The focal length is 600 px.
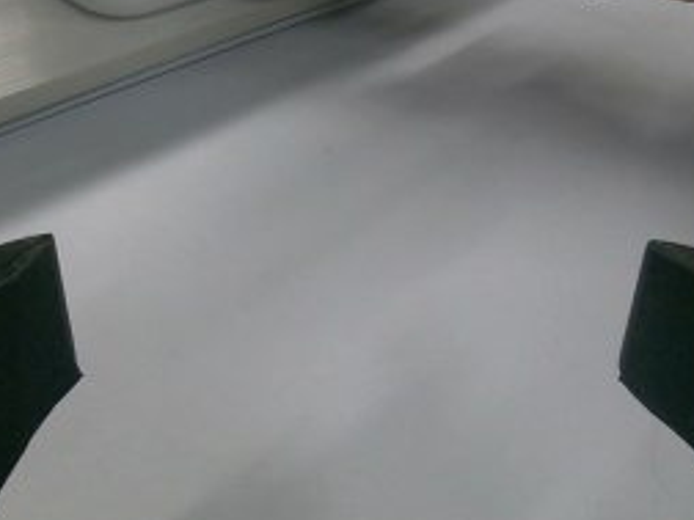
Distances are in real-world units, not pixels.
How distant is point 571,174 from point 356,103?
3.55 inches

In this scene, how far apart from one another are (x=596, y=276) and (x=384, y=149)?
88 millimetres

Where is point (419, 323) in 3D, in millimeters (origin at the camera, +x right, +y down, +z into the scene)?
(21, 19, 177)

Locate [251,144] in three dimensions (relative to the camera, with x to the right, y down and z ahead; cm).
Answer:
(-3.6, -4.4, 22.6)

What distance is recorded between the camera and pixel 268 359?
0.162 metres

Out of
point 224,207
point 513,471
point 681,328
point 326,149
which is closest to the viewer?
point 681,328

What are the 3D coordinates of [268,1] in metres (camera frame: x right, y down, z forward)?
(-0.036, -0.119, 0.274)

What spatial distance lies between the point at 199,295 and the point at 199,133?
0.264 ft

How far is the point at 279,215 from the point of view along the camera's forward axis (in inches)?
7.92

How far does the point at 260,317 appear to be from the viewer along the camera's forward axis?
0.171 metres

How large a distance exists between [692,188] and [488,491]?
6.32 inches

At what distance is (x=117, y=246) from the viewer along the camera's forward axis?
18.3cm

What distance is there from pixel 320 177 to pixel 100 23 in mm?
120

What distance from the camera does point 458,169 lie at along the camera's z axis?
0.754 ft

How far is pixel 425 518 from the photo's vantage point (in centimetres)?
13.8

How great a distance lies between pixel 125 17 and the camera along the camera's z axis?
9.81 inches

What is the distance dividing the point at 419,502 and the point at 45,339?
0.311ft

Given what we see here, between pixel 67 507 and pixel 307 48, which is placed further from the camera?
pixel 307 48

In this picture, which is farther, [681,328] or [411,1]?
[411,1]

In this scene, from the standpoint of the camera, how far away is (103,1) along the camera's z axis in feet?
0.786

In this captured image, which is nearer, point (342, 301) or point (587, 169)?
point (342, 301)

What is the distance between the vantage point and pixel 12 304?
0.076 metres

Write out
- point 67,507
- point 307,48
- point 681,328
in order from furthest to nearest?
point 307,48 > point 67,507 > point 681,328
